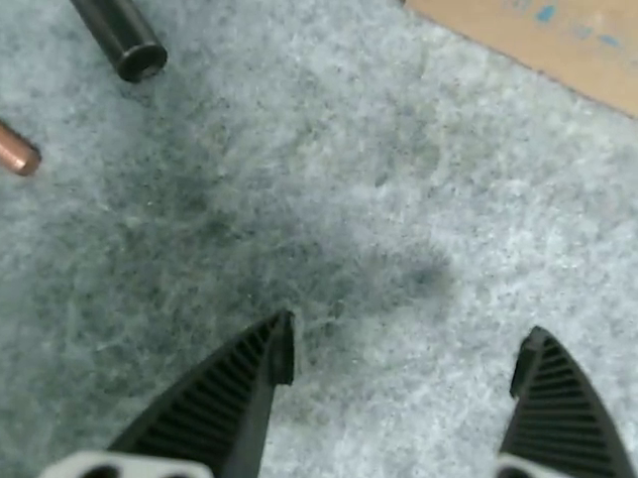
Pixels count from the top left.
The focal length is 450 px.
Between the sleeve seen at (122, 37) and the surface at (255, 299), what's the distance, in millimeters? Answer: about 92mm
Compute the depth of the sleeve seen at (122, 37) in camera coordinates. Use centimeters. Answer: about 14.5cm
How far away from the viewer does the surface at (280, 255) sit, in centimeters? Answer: about 14.8cm
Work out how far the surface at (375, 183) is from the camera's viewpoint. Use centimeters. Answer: about 15.5cm
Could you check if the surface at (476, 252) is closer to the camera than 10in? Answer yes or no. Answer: yes
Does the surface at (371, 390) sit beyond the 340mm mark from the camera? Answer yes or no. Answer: no
